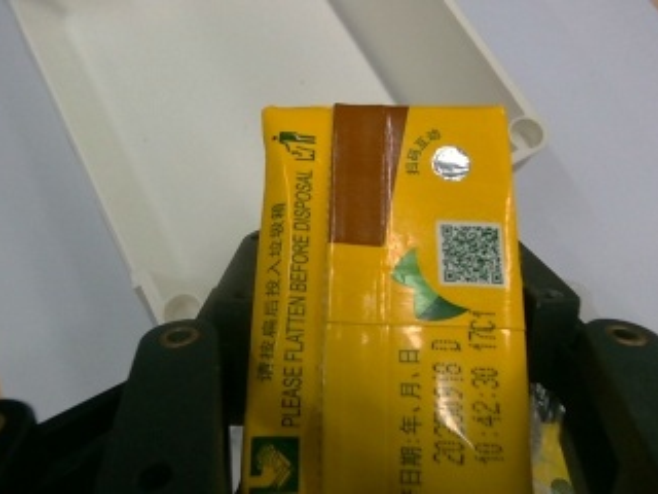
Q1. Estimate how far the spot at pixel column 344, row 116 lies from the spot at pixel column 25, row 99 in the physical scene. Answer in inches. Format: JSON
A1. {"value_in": 12.0}

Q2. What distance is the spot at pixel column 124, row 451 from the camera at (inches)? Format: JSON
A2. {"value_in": 2.0}

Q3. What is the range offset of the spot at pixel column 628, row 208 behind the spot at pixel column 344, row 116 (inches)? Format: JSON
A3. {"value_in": 7.7}

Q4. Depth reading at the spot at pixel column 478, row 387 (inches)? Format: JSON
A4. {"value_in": 2.7}

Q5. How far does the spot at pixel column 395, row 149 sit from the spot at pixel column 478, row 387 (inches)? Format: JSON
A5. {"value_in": 1.7}

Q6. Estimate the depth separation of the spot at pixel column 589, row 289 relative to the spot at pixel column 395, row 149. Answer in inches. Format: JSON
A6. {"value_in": 7.3}

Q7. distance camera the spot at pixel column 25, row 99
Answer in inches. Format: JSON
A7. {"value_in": 11.8}

